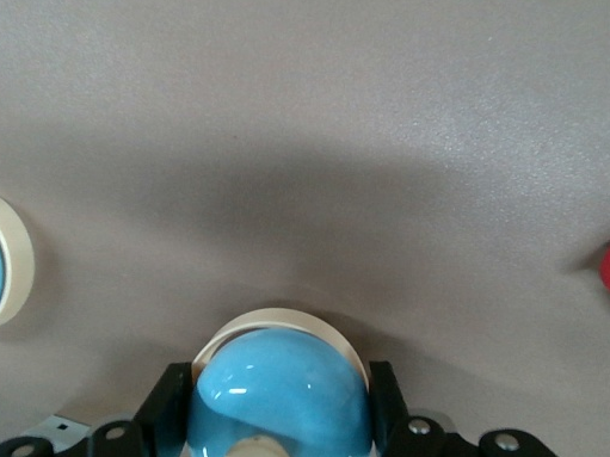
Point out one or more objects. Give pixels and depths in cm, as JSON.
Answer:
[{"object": "glossy blue bell", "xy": [279, 405], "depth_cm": 13.3}]

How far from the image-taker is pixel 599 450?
0.16 m

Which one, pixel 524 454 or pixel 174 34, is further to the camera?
pixel 174 34

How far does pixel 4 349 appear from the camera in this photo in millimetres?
201

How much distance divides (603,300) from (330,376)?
3.85 inches

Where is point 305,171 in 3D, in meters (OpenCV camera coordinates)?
(0.000, -0.021, 0.168)

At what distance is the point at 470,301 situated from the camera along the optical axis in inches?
6.45

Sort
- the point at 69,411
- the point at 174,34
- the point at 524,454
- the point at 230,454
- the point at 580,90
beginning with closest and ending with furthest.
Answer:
the point at 524,454
the point at 230,454
the point at 580,90
the point at 174,34
the point at 69,411

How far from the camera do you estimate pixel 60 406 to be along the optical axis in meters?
0.20

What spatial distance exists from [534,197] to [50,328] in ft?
0.65

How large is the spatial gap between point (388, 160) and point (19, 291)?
0.517 feet

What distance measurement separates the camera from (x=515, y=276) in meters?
0.16

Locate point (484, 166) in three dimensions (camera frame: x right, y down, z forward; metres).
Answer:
(0.061, -0.021, 0.157)

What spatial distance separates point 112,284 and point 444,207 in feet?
0.44

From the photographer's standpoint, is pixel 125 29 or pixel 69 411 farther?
pixel 69 411

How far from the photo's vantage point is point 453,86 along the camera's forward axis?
155mm

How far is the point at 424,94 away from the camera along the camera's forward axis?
6.19 inches

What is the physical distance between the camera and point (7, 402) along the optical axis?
8.04 inches
